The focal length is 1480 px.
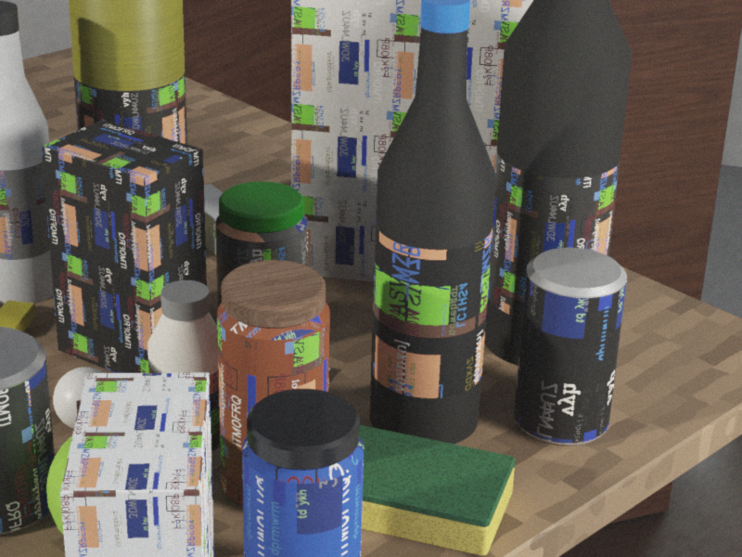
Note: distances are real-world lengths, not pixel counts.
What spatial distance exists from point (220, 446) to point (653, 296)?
412mm

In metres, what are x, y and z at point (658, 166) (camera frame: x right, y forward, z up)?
(0.378, 1.949, 0.147)

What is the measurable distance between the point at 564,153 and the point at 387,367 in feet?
0.626

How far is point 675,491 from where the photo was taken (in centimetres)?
230.1

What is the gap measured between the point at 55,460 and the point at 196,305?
0.421 feet

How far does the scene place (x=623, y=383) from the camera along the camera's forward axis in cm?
108.1

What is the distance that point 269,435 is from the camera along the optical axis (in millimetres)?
776

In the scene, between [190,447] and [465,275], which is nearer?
[190,447]

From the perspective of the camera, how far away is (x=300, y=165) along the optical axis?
1169 millimetres

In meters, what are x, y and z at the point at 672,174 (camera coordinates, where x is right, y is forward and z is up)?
(0.400, 1.963, 0.138)

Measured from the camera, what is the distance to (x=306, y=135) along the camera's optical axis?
1.156 m

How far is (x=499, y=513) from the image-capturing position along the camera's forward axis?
919 millimetres

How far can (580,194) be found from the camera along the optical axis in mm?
1029

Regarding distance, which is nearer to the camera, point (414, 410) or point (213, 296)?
point (414, 410)

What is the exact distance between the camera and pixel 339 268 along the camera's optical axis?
1.207 m

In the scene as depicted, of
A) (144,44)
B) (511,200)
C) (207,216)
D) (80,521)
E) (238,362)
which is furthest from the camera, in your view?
(207,216)

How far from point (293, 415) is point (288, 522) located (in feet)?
0.185

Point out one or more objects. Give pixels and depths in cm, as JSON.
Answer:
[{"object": "sponge", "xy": [433, 490], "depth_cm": 91.1}, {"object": "block", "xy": [17, 315], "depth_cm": 112.1}]
